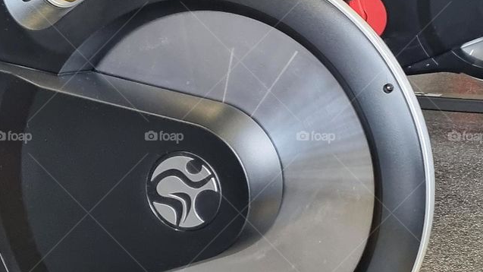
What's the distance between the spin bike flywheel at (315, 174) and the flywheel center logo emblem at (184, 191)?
Straight line: 0.14 meters.
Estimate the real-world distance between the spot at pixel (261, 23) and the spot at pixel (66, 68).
It's about 0.23 meters.
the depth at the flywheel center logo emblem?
About 1.46 meters from the camera.
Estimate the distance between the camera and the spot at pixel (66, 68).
1.50 meters, roughly.
